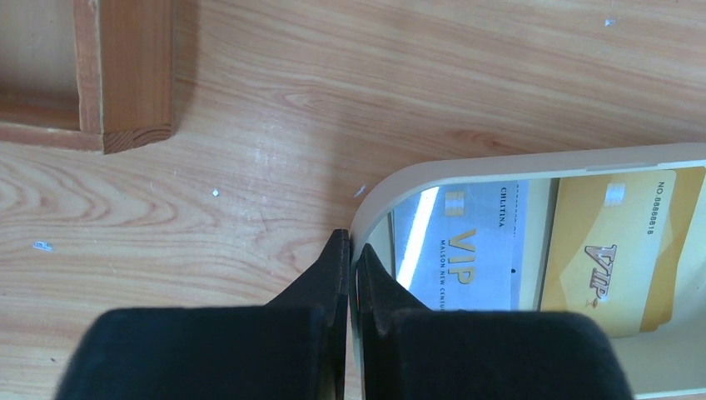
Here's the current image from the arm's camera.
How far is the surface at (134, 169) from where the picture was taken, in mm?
155
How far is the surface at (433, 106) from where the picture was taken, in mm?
154
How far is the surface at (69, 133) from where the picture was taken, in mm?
103
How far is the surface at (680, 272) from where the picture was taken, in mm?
181
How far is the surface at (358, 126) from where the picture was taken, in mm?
155
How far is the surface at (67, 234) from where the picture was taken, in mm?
162
